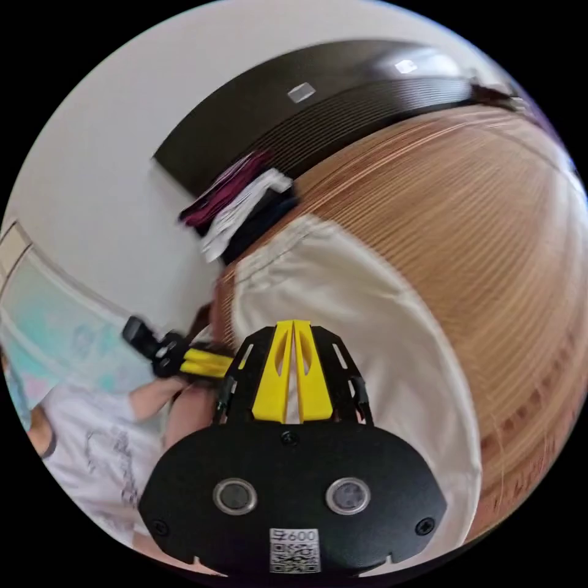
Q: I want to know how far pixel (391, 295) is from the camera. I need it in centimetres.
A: 13.5 cm
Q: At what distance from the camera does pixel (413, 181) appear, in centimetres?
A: 19.3 cm
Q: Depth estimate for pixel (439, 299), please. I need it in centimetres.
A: 12.2 cm
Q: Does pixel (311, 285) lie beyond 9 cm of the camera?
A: yes
